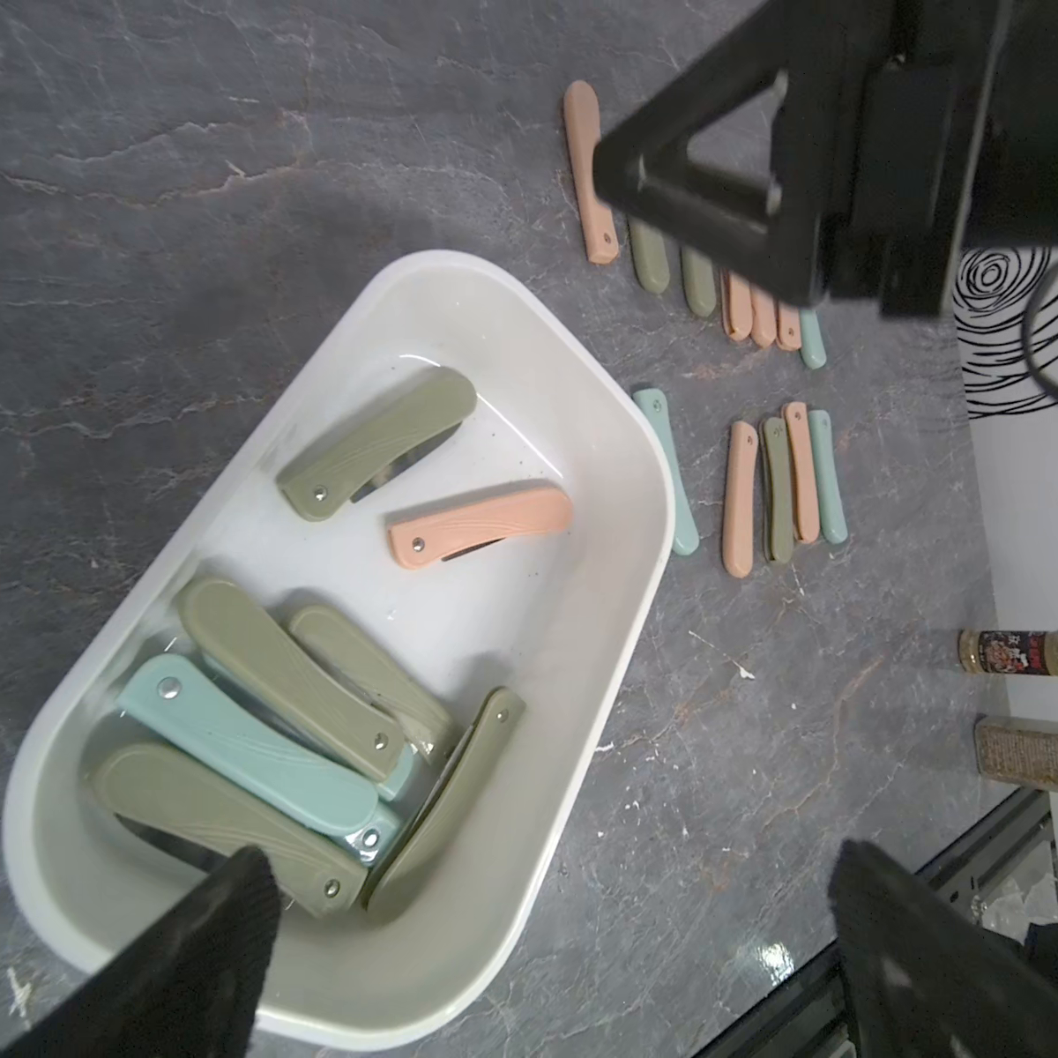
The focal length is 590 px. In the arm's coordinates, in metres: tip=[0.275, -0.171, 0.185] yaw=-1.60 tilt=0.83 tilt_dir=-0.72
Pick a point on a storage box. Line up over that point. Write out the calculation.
Storage box: pixel (629, 639)
Where the gripper would land: (312, 730)
Error right in the picture ≈ 0.117 m
Error up in the picture ≈ 0.030 m
Picture right, in the arm's axes = (cos(yaw), sin(yaw)) = (cos(-1.60), sin(-1.60)) = (-0.029, -1.000)
Picture up, in the arm's axes = (-sin(yaw), cos(yaw)) = (1.000, -0.029)
Move = error right × picture right + error up × picture up = 0.117 × (-0.029, -1.000) + 0.030 × (1.000, -0.029) = (0.027, -0.118) m
Goal = tip + move = (0.275, -0.171) + (0.027, -0.118) = (0.302, -0.289) m
Length of the move = √(0.027² + (-0.118)²) = 0.121 m
Lined up before moving (within 0.02 m)? 0.121 ≥ 0.02, so no
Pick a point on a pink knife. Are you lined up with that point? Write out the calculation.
Pink knife: pixel (480, 522)
Where the gripper would land: (312, 730)
Error right in the picture ≈ 0.075 m
Error up in the picture ≈ 0.082 m
Picture right, in the arm's axes = (cos(yaw), sin(yaw)) = (cos(-1.60), sin(-1.60)) = (-0.029, -1.000)
Picture up, in the arm's axes = (-sin(yaw), cos(yaw)) = (1.000, -0.029)
Move = error right × picture right + error up × picture up = 0.075 × (-0.029, -1.000) + 0.082 × (1.000, -0.029) = (0.080, -0.077) m
Goal = tip + move = (0.275, -0.171) + (0.080, -0.077) = (0.355, -0.248) m
Length of the move = √(0.080² + (-0.077)²) = 0.111 m
Lined up (within 0.02 m)? 0.111 ≥ 0.02, so no
